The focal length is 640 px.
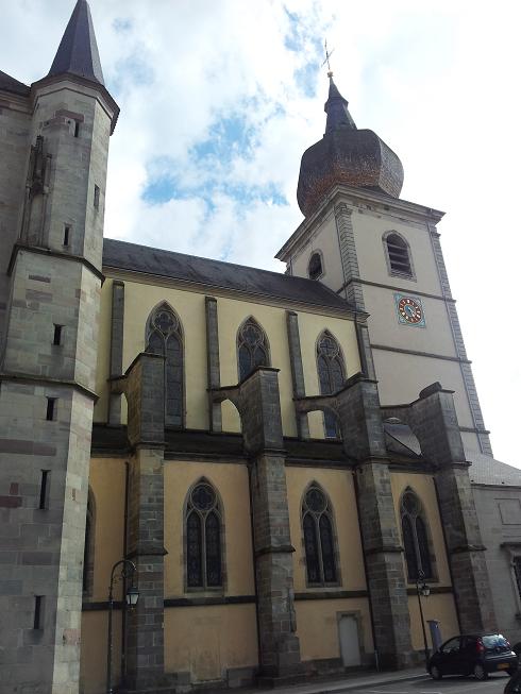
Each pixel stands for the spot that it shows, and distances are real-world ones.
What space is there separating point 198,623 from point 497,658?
7022 mm

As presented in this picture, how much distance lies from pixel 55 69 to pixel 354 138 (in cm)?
1916

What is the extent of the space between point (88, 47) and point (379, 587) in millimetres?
17606

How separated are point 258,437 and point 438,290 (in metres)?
17.7

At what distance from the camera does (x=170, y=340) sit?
2252 centimetres

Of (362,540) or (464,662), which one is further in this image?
(362,540)

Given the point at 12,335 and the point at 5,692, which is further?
the point at 12,335

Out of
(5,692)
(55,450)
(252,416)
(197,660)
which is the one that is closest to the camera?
(5,692)

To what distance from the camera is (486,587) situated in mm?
19641

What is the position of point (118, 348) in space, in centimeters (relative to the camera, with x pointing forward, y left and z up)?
(2081, 461, -3)

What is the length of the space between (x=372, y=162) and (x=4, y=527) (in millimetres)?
27056

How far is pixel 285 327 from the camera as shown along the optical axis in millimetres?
25328

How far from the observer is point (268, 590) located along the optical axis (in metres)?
16.2

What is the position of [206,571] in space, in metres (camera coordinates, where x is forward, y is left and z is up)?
(16.64, 1.40, -5.83)

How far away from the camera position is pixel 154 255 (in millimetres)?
26375

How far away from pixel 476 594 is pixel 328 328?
1156 centimetres

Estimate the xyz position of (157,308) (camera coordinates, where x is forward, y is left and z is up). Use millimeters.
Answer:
(22703, 3637, 1357)

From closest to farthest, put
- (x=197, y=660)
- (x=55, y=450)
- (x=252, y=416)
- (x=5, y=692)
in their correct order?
(x=5, y=692) → (x=55, y=450) → (x=197, y=660) → (x=252, y=416)

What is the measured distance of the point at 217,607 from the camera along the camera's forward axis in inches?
638

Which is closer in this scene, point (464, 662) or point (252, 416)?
point (464, 662)

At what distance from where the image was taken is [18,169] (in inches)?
659

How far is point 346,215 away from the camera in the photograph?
31344 millimetres

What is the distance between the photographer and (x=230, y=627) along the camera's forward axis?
16188 millimetres
